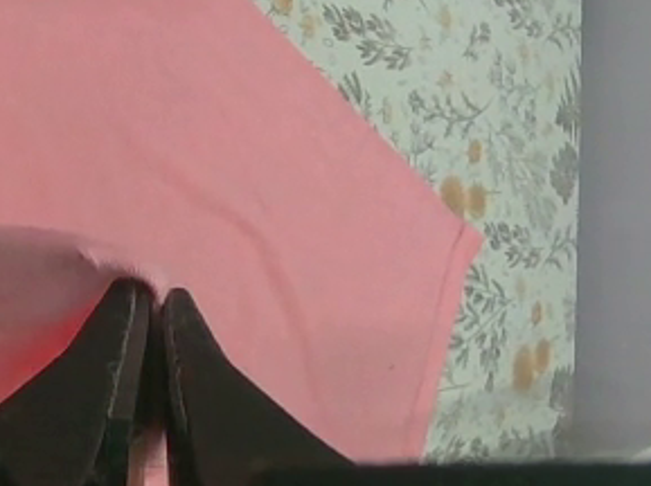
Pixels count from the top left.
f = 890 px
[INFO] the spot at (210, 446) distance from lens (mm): 80
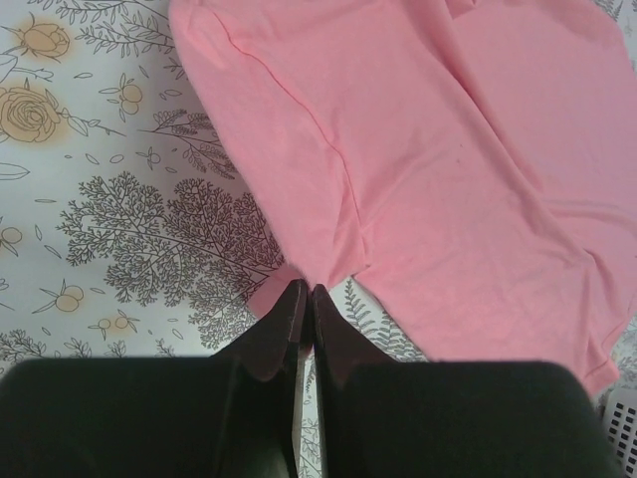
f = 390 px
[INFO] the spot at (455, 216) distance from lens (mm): 338
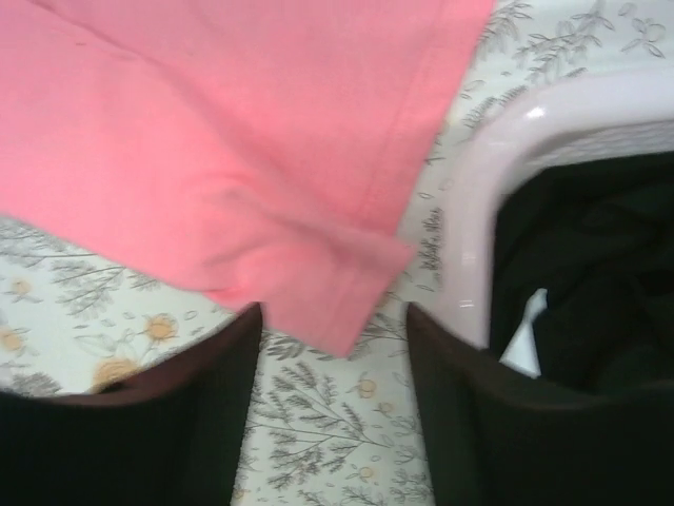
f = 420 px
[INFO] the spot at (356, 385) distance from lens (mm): 261
